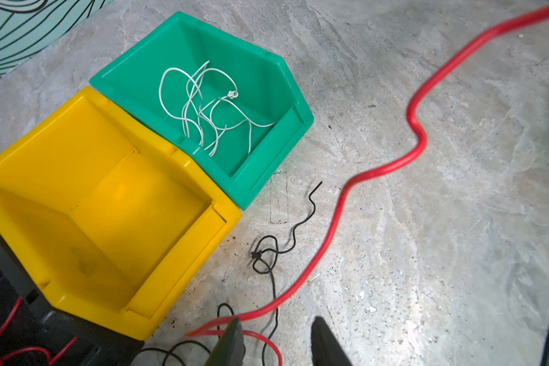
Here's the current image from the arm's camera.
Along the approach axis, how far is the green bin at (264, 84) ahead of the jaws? approximately 19.8 cm
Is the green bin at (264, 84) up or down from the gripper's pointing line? up
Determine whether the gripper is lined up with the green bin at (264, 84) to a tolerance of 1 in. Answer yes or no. no
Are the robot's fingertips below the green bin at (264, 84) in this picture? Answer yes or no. yes
